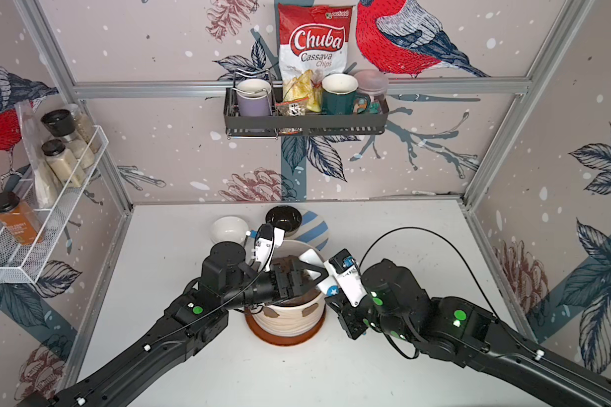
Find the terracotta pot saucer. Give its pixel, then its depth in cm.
(269, 338), 90.1 cm
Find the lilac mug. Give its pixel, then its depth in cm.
(254, 96), 81.7 cm
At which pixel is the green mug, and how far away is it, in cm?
(338, 97), 83.3 cm
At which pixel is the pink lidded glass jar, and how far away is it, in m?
(377, 90), 0.851 m
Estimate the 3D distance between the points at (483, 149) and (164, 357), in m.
1.130
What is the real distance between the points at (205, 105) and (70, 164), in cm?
40.2
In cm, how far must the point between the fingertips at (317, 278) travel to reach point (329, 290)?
3.1
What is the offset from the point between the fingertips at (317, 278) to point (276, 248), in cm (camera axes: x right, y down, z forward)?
-7.8, -5.8, -0.2
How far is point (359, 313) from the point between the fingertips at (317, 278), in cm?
11.9
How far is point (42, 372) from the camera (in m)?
0.847
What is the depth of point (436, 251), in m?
1.103
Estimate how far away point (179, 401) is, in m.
0.822
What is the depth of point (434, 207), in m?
1.246
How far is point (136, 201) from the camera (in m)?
1.262
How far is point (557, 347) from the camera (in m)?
0.894
